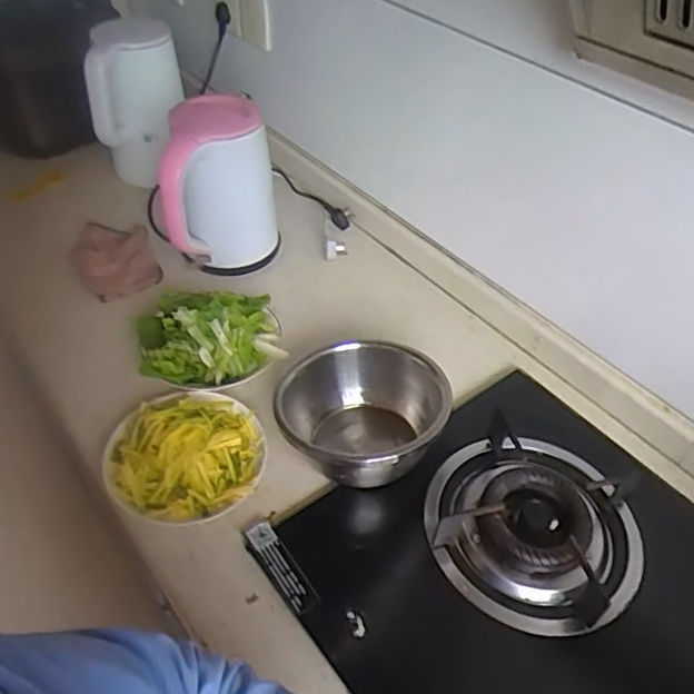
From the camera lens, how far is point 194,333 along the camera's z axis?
0.791m

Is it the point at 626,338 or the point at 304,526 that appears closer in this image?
the point at 304,526

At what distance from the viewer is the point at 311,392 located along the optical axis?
792 mm

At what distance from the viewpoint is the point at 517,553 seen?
25.72 inches

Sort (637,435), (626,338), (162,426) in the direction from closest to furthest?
(162,426) → (637,435) → (626,338)

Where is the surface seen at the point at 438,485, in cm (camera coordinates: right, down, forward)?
(10.9, 16.4, 74.0)

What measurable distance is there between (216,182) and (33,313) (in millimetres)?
786

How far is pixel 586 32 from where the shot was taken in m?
0.582

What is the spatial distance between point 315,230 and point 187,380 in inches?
15.69

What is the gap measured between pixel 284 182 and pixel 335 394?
0.604 metres

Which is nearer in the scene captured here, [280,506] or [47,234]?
[280,506]

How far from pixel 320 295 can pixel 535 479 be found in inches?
18.33

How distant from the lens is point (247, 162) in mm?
943

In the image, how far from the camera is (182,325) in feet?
2.590

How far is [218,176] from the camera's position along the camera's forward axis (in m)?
0.963

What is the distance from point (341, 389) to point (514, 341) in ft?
0.908

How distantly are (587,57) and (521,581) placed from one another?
539 mm

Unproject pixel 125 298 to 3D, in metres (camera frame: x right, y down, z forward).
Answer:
(-0.347, -0.076, 0.980)

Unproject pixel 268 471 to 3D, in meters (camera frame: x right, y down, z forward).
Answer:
(-0.095, 0.150, 0.756)

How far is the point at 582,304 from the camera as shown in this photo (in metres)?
1.831

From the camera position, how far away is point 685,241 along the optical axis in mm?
1536

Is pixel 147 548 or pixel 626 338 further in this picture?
pixel 626 338

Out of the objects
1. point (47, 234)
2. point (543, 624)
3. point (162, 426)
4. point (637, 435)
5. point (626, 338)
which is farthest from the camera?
point (626, 338)
